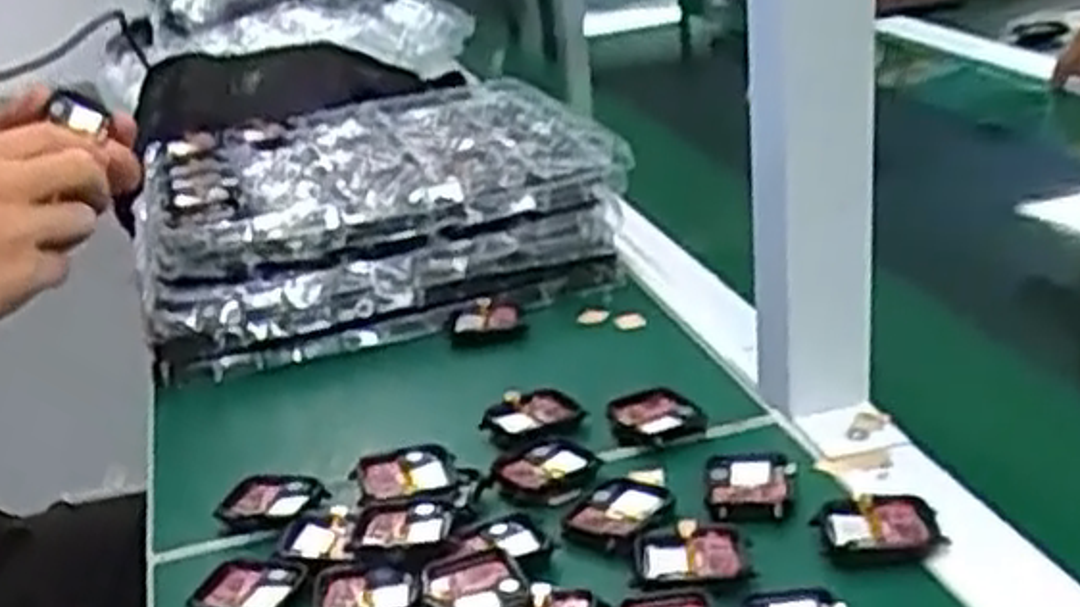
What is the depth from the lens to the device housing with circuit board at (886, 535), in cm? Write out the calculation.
Edge pixels: (819, 534), (940, 528)
Real size parallel to the image plane: about 4.8 cm
Size in the image = sqrt((940 - 819)^2 + (534 - 528)^2) = 121 px
Focal length: about 1310 px
Depth = focal length * real size / size in the image = 1310 * 4.8 / 121 = 52.0 cm
